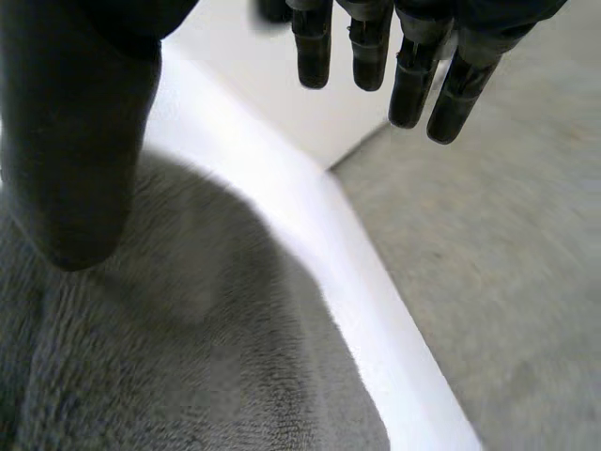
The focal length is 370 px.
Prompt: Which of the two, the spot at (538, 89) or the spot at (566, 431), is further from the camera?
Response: The spot at (538, 89)

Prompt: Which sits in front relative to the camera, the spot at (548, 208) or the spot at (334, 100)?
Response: The spot at (548, 208)

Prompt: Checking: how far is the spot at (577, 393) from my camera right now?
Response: 50.3cm

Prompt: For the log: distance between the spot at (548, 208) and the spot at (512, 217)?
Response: 5.6cm

